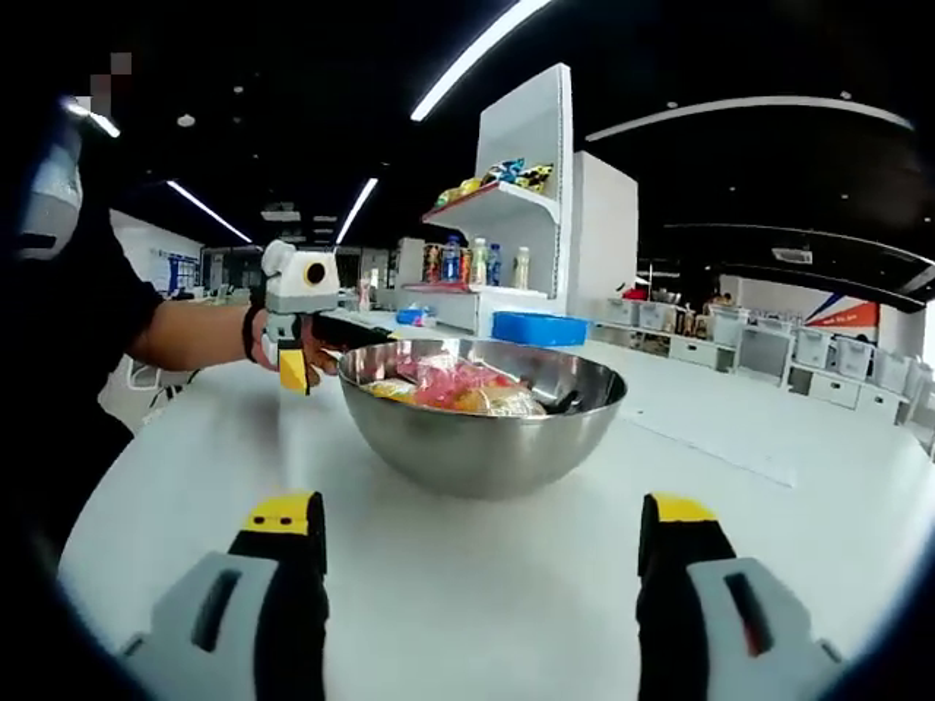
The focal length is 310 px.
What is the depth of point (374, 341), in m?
0.304
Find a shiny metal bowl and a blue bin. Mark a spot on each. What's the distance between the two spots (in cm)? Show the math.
Shiny metal bowl: pixel (475, 456), depth ~ 13.0 cm
Blue bin: pixel (520, 327), depth ~ 89.8 cm
Difference in the image plane ~ 16.6 cm
Depth difference = 89.8 - 13.0 = 76.8 cm
Straight-line distance = sqrt(difference in the image plane**2 + depth difference**2) = sqrt(16.6**2 + 76.8**2) = 78.6 cm
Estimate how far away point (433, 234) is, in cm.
611.7
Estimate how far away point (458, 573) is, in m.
0.131
